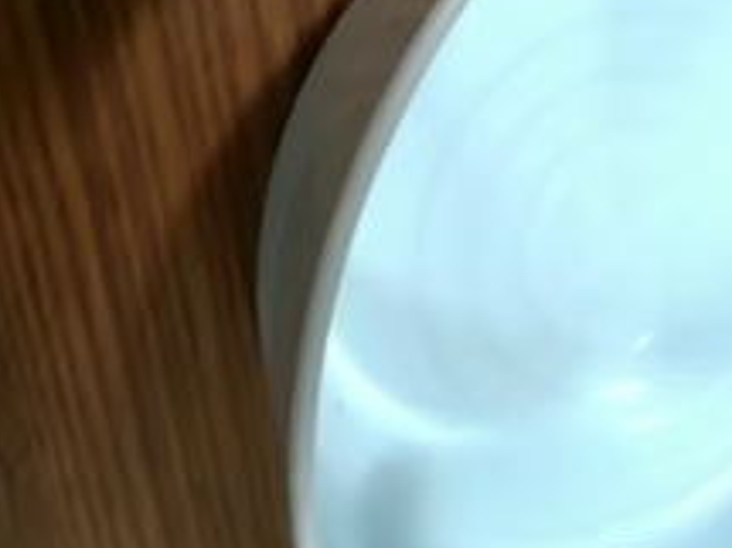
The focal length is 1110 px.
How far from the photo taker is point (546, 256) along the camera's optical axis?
0.478 feet

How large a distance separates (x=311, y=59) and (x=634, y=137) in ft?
0.151

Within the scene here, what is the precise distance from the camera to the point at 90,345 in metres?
0.126

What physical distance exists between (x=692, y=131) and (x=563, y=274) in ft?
0.085

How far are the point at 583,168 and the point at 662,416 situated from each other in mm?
39

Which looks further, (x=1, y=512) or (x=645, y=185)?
(x=645, y=185)

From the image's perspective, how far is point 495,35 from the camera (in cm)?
13.4

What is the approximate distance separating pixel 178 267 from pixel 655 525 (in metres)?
0.080

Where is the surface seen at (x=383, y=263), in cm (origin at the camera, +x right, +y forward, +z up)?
(0.2, 13.6, 0.1)

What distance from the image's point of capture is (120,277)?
0.125 metres

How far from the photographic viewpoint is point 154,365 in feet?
0.426

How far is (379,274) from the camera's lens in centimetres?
13.6

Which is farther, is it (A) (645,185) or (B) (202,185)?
(A) (645,185)

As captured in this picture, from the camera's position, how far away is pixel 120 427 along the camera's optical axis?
0.428ft

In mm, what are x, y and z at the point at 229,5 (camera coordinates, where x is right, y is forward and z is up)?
(-15, 121, 30)

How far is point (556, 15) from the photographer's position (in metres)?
0.136

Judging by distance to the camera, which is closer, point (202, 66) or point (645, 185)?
point (202, 66)

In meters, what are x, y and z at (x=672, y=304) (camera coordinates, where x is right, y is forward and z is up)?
(0.041, 0.156, -0.004)

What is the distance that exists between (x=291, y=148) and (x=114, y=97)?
2.0 cm

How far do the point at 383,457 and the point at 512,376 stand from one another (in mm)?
20

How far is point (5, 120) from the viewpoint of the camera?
11.5 centimetres
